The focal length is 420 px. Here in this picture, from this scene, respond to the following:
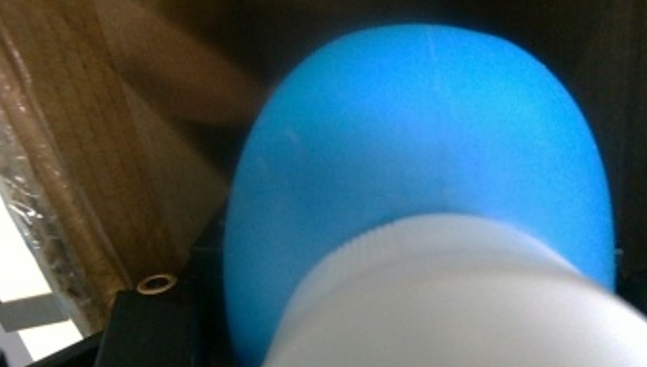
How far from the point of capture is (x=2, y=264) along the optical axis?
0.27 m

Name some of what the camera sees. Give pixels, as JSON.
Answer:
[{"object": "white ribbed cap", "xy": [459, 325]}]

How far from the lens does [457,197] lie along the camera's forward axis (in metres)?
0.08

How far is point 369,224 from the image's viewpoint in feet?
0.25

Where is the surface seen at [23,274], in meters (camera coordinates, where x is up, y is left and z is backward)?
(-0.058, 0.189, -0.269)

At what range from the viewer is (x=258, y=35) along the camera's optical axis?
202mm

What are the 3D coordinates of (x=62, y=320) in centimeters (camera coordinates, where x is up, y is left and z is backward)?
(-9.0, 17.1, -27.7)

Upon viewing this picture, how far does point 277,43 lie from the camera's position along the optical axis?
0.666ft

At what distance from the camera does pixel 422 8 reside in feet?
0.64

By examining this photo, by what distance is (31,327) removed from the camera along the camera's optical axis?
281 millimetres

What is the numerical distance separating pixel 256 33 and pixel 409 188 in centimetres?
15.2

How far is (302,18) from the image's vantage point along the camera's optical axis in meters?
0.20
